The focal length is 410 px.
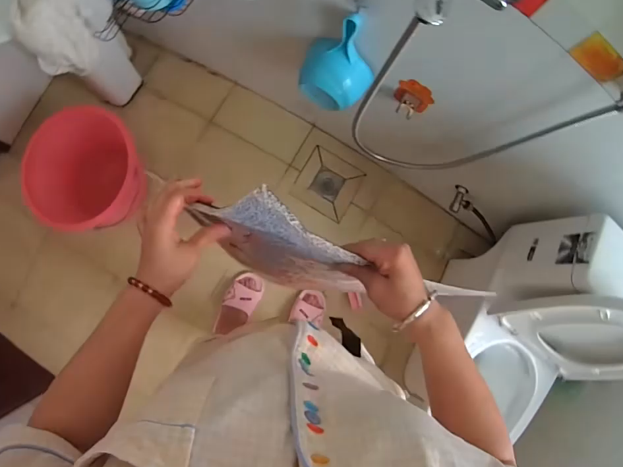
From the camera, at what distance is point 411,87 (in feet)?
2.79

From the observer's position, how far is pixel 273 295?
1.30 meters

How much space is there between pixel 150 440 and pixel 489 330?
96.9cm

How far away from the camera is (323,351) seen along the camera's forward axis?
1.160ft

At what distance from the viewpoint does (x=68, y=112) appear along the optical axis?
0.94 m

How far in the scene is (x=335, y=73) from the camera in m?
0.83

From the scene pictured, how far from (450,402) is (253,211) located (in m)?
0.28

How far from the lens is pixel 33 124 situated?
1.27 metres

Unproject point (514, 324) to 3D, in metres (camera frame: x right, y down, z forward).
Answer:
(0.519, 0.217, 0.908)

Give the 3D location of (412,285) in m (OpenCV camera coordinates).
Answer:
(0.106, 0.052, 0.410)

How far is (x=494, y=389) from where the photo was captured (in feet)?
4.87

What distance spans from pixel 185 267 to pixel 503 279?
84.5 cm

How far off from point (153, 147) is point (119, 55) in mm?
386

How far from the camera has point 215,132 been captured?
136.9 cm

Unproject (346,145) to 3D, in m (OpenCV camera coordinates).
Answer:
(0.124, -0.301, 1.366)

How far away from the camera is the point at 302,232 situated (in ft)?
1.23
